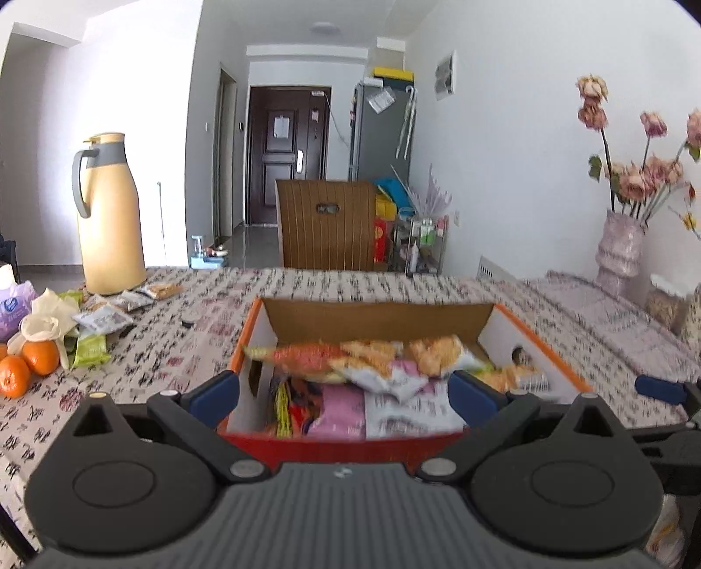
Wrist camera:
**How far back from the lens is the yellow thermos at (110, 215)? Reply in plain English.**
Looking through the camera, the yellow thermos at (110, 215) is about 47.2 cm away.

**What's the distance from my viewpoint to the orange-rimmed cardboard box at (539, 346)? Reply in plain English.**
The orange-rimmed cardboard box at (539, 346) has a depth from the camera of 32.5 cm.

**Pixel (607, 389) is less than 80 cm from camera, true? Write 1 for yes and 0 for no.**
1

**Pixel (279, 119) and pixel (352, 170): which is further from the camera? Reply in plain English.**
Between pixel (279, 119) and pixel (352, 170), the greater distance from the camera belongs to pixel (279, 119).

